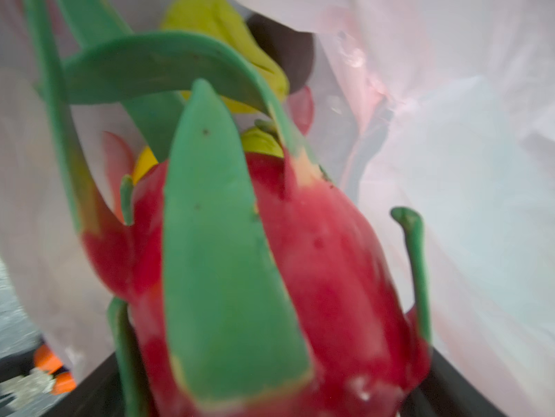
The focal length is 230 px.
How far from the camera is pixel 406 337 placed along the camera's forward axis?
0.215ft

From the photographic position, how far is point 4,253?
0.450 ft

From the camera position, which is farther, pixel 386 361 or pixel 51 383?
pixel 51 383

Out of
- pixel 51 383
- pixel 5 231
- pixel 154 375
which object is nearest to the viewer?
pixel 154 375

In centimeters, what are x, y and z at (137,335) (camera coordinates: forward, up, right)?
(6.3, -3.2, -3.8)

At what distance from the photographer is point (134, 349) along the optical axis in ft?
0.214

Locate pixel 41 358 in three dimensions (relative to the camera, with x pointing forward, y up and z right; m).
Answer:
(0.159, -0.095, -0.161)

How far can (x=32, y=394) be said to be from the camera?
0.525ft

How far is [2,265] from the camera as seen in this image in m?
0.139

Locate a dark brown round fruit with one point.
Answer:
(283, 51)

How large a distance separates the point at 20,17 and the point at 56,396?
0.241 m

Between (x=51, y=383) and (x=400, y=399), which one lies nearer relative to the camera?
(x=400, y=399)

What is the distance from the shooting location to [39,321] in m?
0.160

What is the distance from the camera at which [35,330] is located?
0.160 metres

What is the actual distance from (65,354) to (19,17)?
0.192m

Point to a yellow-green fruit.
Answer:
(219, 21)

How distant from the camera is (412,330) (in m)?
0.067

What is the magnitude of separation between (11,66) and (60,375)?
18.8 centimetres

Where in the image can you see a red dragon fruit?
[316, 252]

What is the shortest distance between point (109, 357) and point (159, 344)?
2.9cm
